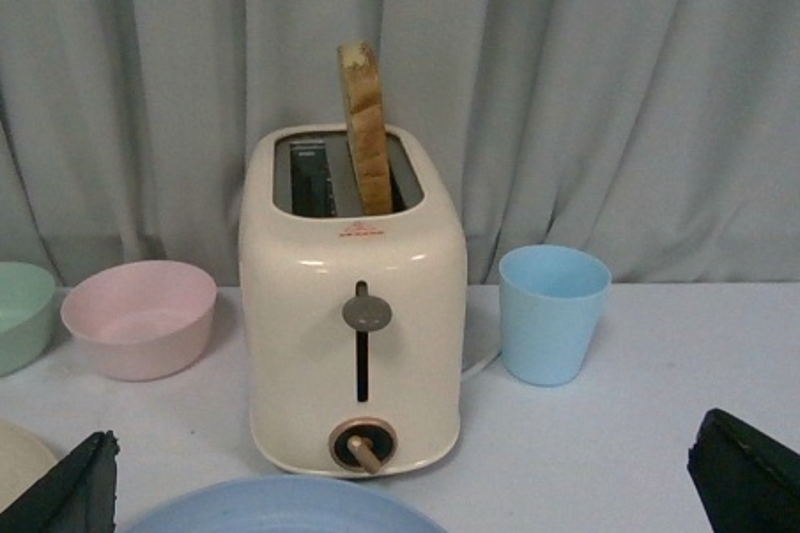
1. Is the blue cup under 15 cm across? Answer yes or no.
yes
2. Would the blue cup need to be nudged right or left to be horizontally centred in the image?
left
